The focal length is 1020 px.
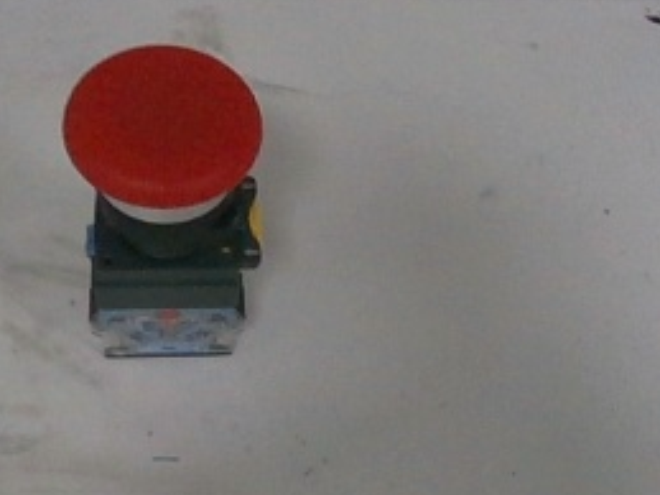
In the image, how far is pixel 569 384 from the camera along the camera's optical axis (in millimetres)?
264

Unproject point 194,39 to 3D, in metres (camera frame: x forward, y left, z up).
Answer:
(0.310, 0.041, 0.061)

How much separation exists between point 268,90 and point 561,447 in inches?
5.19

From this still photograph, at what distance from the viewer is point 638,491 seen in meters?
0.250

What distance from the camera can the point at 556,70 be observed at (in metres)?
0.322

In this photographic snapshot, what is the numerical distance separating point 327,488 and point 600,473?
0.226ft

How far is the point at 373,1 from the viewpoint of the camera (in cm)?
32.6

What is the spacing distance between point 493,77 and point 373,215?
0.213ft

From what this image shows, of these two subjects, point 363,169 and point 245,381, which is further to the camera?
point 363,169

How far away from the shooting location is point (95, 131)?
0.640ft

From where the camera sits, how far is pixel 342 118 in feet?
0.987

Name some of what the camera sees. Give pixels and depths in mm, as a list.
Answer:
- red button [164,197]: 193 mm

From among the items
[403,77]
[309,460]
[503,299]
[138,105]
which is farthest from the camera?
[403,77]

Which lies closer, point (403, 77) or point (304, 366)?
point (304, 366)

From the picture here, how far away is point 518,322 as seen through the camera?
0.272 meters

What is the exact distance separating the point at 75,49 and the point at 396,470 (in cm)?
15.5

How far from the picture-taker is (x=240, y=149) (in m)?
0.198

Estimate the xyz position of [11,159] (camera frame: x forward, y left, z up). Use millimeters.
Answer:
(279, 88, 24)
